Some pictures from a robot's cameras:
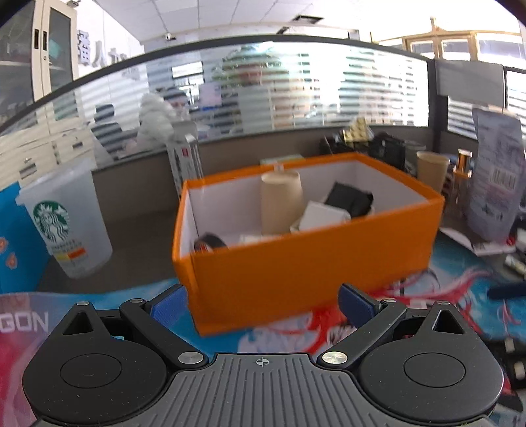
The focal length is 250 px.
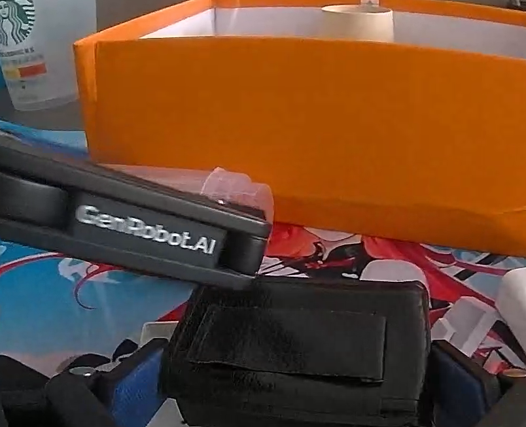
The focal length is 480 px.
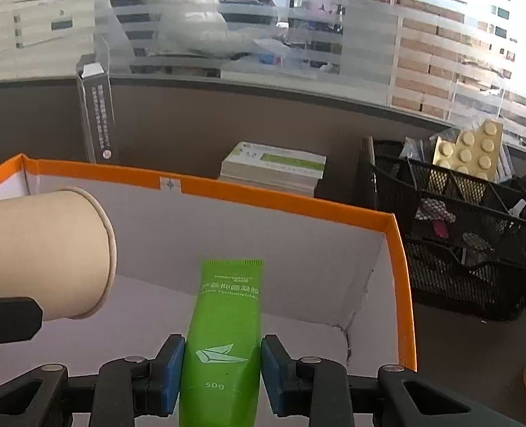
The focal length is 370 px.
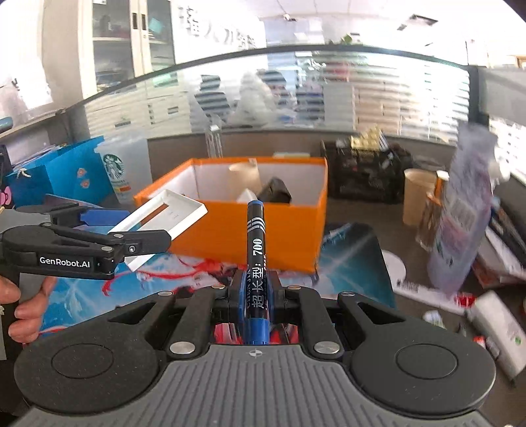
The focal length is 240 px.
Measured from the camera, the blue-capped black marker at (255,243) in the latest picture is 145 millimeters away.
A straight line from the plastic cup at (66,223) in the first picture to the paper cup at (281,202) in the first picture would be 326 millimeters long.
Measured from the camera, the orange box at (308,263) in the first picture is 204 millimeters away.
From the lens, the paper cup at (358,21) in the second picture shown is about 323 millimeters away.
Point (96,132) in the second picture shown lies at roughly 279 millimeters from the camera.
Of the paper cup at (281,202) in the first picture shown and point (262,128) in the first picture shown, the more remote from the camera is point (262,128) in the first picture shown.
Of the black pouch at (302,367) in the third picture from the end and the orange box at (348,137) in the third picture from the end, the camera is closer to the black pouch.
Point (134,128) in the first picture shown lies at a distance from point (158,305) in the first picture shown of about 465 millimeters.
